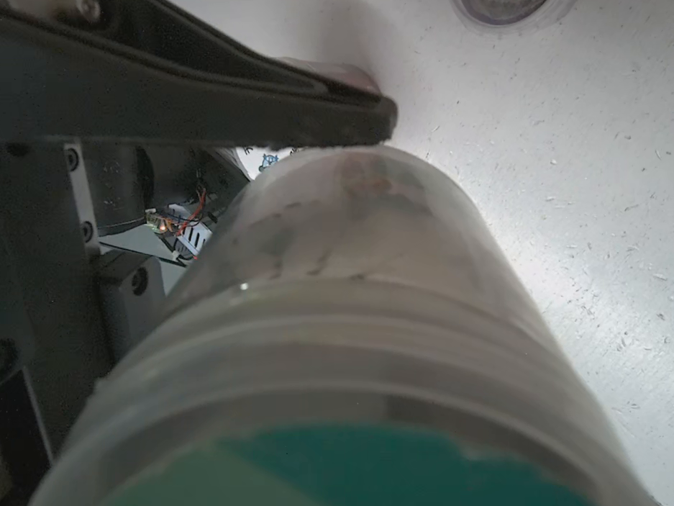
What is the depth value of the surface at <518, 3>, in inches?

I'd estimate 9.5 inches.

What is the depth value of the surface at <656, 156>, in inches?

I'd estimate 10.9 inches.

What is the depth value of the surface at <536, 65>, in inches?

I'd estimate 11.7 inches.

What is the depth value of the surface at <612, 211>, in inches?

I'd estimate 11.6 inches.

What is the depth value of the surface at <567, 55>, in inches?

I'd estimate 11.3 inches.

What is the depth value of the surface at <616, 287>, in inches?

I'd estimate 12.0 inches.

